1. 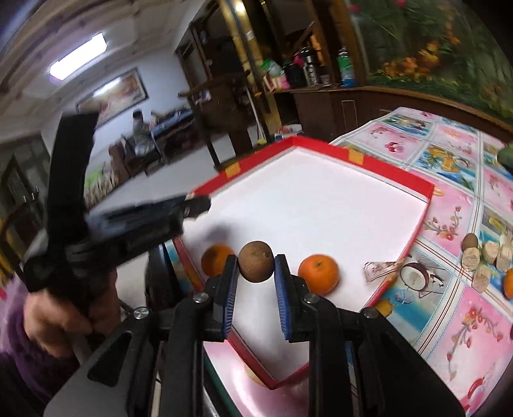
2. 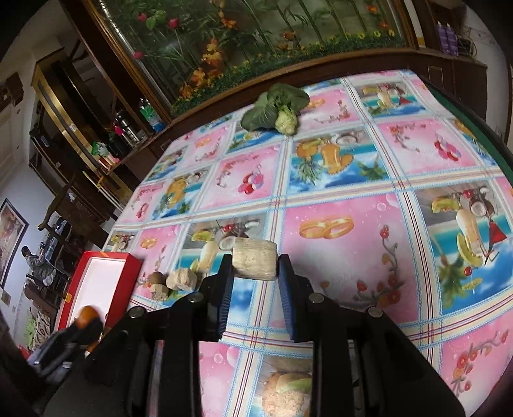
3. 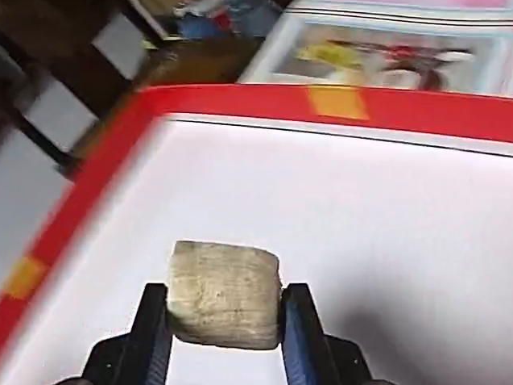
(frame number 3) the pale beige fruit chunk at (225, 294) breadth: 3 centimetres
